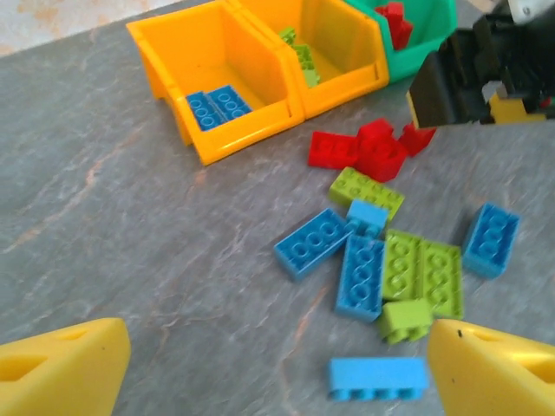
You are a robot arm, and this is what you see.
The longest measurement of the blue brick is around 6.6 cm.
